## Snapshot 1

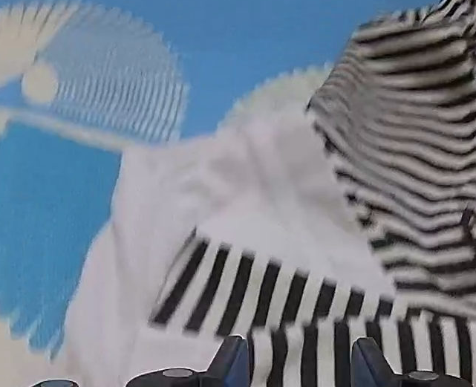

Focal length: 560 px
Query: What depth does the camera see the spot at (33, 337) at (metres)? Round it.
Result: Along the camera's viewing axis, the spot at (33, 337) is 0.28 metres out.
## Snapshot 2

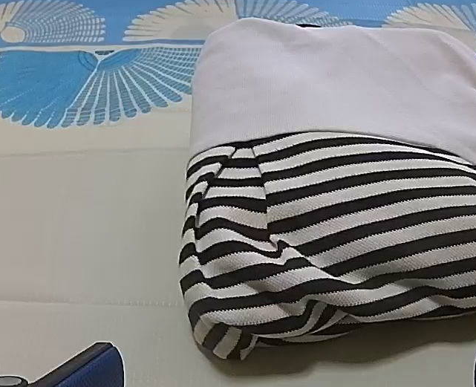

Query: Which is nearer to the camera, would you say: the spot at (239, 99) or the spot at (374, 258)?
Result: Of the spot at (239, 99) and the spot at (374, 258), the one in front from the camera's view is the spot at (374, 258).
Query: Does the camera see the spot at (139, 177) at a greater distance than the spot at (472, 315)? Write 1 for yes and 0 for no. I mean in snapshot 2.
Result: 1
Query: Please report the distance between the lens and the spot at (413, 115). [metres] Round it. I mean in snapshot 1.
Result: The spot at (413, 115) sits 0.39 metres from the camera.
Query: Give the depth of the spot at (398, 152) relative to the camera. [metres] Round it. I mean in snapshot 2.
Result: The camera is separated from the spot at (398, 152) by 0.33 metres.
